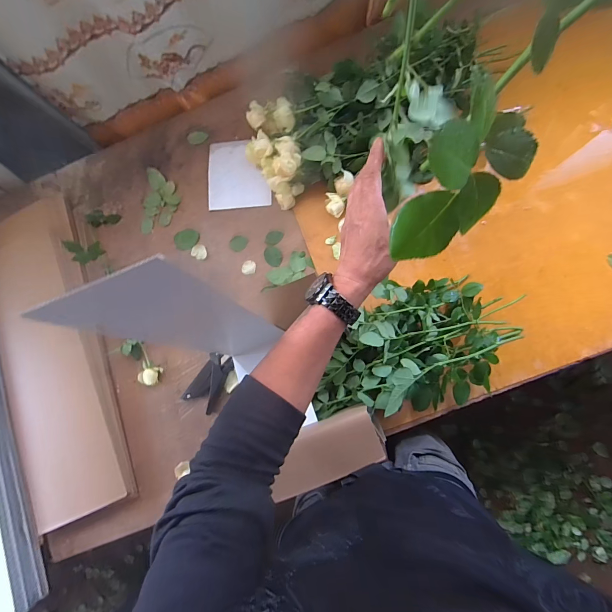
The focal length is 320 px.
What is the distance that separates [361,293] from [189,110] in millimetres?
789

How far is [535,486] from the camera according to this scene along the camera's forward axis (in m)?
1.170

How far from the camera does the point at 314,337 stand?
338mm

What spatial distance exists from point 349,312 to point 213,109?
78.1 cm

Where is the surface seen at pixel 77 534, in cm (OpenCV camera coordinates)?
(-48.0, 48.6, 71.9)

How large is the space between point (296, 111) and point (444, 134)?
2.203 feet

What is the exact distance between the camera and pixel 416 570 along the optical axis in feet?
0.739

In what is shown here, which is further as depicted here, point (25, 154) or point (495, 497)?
point (495, 497)

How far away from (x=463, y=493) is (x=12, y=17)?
3.478ft

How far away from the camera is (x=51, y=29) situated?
2.077 feet

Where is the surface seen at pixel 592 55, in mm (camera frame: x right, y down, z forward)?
(805, -701, 860)

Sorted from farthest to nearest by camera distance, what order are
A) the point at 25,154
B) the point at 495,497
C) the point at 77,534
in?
the point at 495,497
the point at 25,154
the point at 77,534

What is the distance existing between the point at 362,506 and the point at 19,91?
40.40 inches

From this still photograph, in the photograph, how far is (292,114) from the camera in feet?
2.213

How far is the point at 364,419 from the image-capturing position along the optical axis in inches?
19.11

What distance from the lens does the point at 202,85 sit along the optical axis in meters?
0.810

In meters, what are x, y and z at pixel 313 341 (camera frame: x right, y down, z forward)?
(0.009, 0.037, 0.337)

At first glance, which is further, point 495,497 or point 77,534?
point 495,497

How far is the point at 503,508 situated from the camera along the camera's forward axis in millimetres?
1176

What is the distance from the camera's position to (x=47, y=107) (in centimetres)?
77.0

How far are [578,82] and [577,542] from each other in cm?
155.1

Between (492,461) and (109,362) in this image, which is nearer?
(109,362)

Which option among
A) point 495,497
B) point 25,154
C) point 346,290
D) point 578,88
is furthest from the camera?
point 495,497
